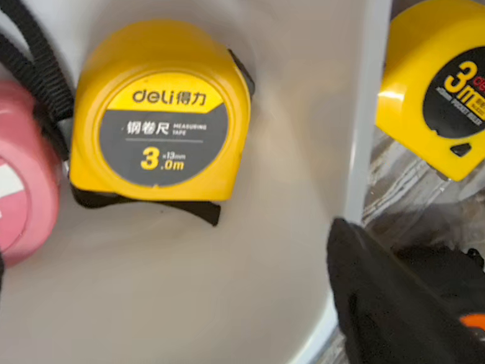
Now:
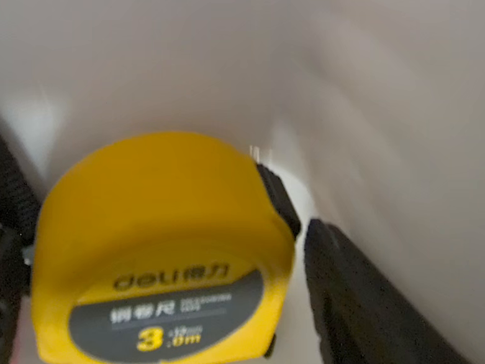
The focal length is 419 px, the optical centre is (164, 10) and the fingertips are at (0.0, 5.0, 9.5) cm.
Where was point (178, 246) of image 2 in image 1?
[174, 75]
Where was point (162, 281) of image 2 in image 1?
[163, 100]
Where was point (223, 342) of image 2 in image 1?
[199, 174]
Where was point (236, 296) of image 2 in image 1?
[209, 127]
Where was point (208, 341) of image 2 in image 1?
[189, 171]
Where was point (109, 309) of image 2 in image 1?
[127, 120]
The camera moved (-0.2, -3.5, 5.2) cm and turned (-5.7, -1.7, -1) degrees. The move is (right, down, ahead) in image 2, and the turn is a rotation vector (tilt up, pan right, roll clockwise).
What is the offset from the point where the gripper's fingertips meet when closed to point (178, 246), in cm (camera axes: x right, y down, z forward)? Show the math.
In image 1: (174, 75)
Lens distortion: small
Without the rotation = (174, 75) rotated by (5.7, 1.7, 1) degrees = (186, 33)
Parallax in y = 33 - 246 = -213 px
Pixels from centre = 33 - 10 = 23 px
Depth = (focal length * move down - pixels from centre * move ahead) / parallax = (419 * (-3.5) - 23 * 5.2) / (-213) = (-1466.5 - 119.6) / (-213) = -1586.1 / (-213) = 7.4 cm
Right of the camera ~ 0.2 cm
Down from the camera ~ 3.9 cm
Offset = (right, down, depth) - fingertips = (0.2, 3.9, 7.4) - (0.0, 5.0, 9.5) = (0.2, -1.1, -2.1) cm
Would the fingertips close on that exact spot? no
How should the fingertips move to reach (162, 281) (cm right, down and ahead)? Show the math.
In image 1: (163, 100)
Lens distortion: small
Without the rotation = (163, 100) rotated by (5.7, 1.7, 1) degrees = (174, 57)
Parallax in y = 57 - 281 = -224 px
Pixels from centre = 57 - 10 = 47 px
Depth = (focal length * move down - pixels from centre * move ahead) / parallax = (419 * (-3.5) - 47 * 5.2) / (-224) = (-1466.5 - 244.4) / (-224) = -1710.9 / (-224) = 7.6 cm
Right of the camera ~ 0.0 cm
Down from the camera ~ 4.6 cm
Offset = (right, down, depth) - fingertips = (0.0, 4.6, 7.6) - (0.0, 5.0, 9.5) = (0.0, -0.4, -1.9) cm
Would the fingertips close on that exact spot? maybe
